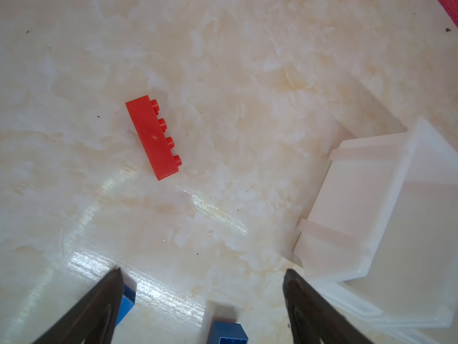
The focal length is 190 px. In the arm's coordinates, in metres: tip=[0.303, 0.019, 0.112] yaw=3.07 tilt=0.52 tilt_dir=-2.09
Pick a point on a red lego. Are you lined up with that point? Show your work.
Red lego: pixel (153, 137)
Spot straight below the gripper: (176, 222)
Error right in the picture ≈ -0.022 m
Error up in the picture ≈ 0.076 m
Picture right, in the arm's axes = (cos(yaw), sin(yaw)) = (cos(3.07), sin(3.07)) = (-0.997, 0.072)
Picture up, in the arm's axes = (-sin(yaw), cos(yaw)) = (-0.072, -0.997)
Move = error right × picture right + error up × picture up = -0.022 × (-0.997, 0.072) + 0.076 × (-0.072, -0.997) = (0.016, -0.077) m
Target = tip + move = (0.303, 0.019) + (0.016, -0.077) = (0.319, -0.058) m
Distance to move = √(0.016² + (-0.077)²) = 0.079 m
Lined up (within 0.02 m)? 0.079 ≥ 0.02, so no
